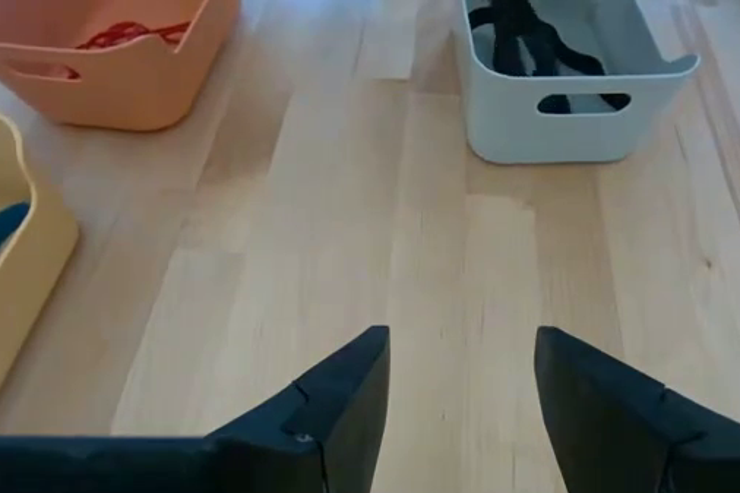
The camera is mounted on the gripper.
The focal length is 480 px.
If the camera had to face away from the orange basket @ (x=123, y=87), which way would it rotate, right or left?
A. right
B. left
A
Starting at the middle of the photo, does the path to the pale grey basket @ (x=516, y=133) head towards or away from the left border?
A. towards
B. away from
B
